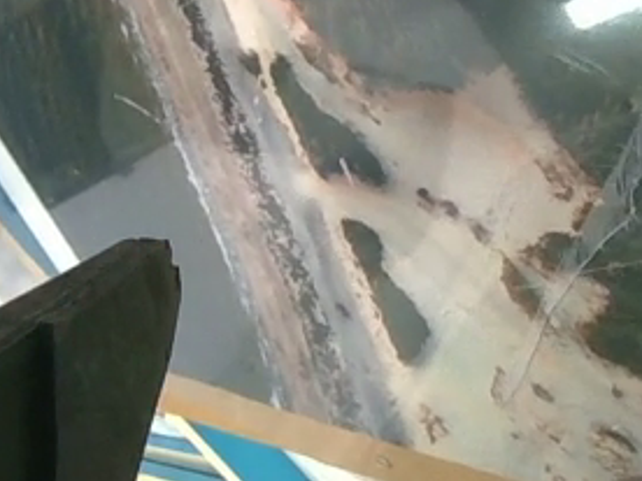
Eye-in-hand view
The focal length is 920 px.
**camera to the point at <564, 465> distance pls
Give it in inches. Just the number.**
8.8

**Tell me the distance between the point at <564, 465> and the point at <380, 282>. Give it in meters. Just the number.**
0.064

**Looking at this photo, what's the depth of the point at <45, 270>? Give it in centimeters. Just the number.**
35.4

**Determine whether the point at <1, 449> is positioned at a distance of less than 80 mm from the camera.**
No

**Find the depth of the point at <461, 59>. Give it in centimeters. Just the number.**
15.2

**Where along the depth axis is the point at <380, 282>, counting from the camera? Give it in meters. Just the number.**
0.220

